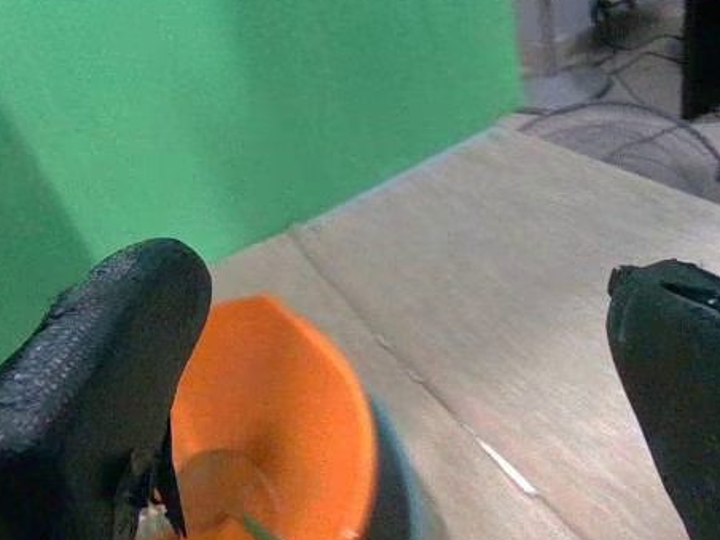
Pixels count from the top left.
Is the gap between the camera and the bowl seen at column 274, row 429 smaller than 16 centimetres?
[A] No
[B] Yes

[A] No

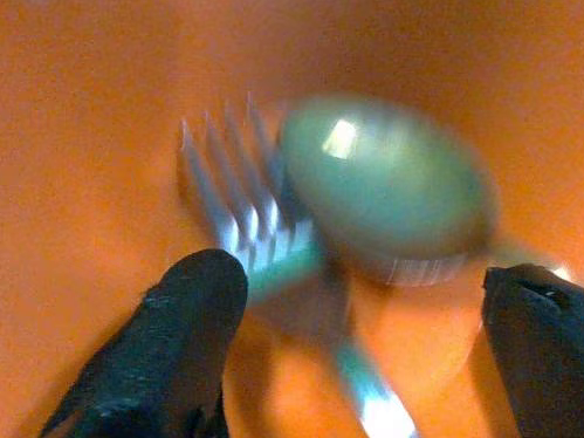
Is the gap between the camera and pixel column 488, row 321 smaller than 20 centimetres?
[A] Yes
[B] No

[A] Yes

